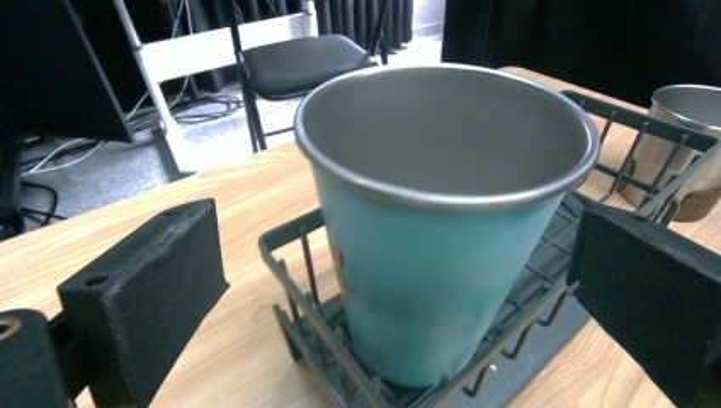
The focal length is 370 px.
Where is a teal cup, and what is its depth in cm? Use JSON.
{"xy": [449, 148], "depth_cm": 15.2}
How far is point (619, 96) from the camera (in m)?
1.205
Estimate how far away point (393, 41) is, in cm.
232.3
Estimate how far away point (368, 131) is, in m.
0.144
